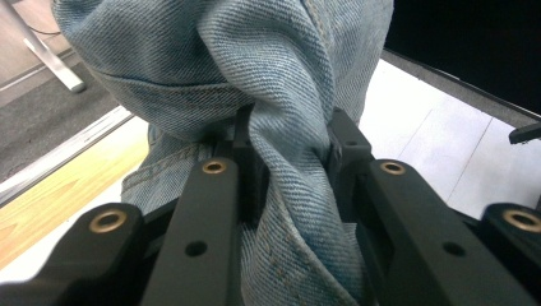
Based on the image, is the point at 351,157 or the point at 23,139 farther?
the point at 23,139

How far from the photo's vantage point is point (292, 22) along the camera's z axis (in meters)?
0.079

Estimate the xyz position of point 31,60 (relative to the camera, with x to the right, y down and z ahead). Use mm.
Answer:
(-1160, -450, 1332)

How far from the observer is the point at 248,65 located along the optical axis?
0.262 feet

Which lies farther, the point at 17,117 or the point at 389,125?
the point at 17,117

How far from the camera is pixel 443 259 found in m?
0.052

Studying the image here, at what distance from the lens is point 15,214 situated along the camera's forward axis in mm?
395

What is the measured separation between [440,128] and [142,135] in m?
0.521

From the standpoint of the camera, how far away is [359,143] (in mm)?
89

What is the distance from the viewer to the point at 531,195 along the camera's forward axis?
1.400ft

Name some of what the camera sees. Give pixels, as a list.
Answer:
- denim [211, 51]

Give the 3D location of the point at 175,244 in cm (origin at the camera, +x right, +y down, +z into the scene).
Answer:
(-1.9, 1.8, 5.5)

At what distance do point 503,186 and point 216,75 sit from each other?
52.0cm

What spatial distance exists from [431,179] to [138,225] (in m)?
0.469

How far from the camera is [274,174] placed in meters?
0.082

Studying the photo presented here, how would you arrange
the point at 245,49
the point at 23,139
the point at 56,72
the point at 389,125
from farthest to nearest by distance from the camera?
the point at 56,72, the point at 23,139, the point at 389,125, the point at 245,49

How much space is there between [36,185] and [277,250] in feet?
1.634

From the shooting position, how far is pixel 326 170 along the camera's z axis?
0.095m
